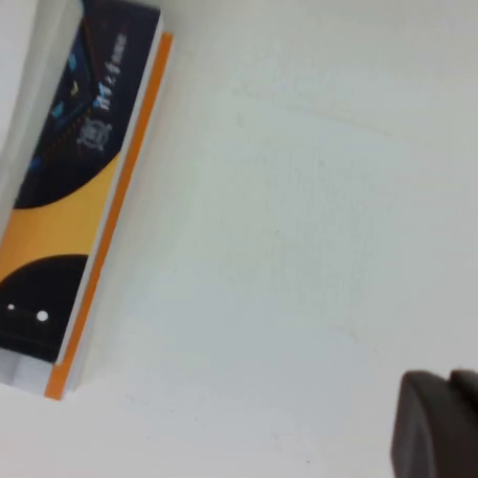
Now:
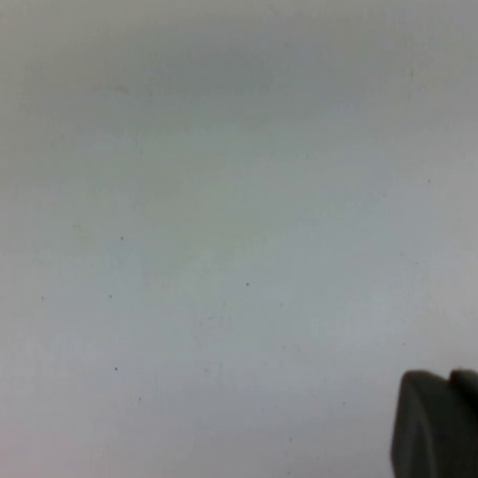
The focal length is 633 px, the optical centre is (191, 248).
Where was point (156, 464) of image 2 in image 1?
out of view
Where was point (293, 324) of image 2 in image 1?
out of view
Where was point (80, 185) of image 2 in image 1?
[290, 400]
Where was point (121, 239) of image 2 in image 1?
[308, 460]
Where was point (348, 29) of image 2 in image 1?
out of view
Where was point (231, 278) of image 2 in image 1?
out of view
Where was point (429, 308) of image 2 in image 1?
out of view
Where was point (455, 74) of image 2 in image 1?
out of view
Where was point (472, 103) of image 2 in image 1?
out of view
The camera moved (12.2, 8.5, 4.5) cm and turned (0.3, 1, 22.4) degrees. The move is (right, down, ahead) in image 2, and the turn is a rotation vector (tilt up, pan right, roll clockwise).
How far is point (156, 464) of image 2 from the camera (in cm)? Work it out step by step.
Match in image 1: out of view, so can't triangulate
Depth by eye ≈ 26.8 cm
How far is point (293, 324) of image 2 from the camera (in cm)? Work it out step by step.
Match in image 1: out of view, so can't triangulate
Depth by eye ≈ 27.4 cm
